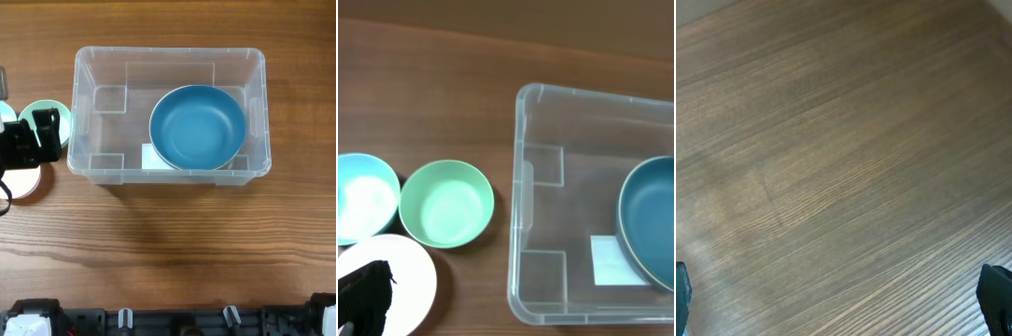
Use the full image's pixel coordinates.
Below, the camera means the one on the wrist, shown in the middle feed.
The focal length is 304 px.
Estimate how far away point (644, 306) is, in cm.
42.3
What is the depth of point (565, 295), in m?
0.41
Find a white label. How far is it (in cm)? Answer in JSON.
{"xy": [613, 260], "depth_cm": 44.3}
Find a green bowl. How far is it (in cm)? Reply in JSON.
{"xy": [446, 203], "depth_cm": 43.5}
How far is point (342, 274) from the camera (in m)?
0.35
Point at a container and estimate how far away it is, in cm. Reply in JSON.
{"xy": [518, 186], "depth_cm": 32.7}
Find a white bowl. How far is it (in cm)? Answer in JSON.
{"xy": [413, 281], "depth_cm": 38.3}
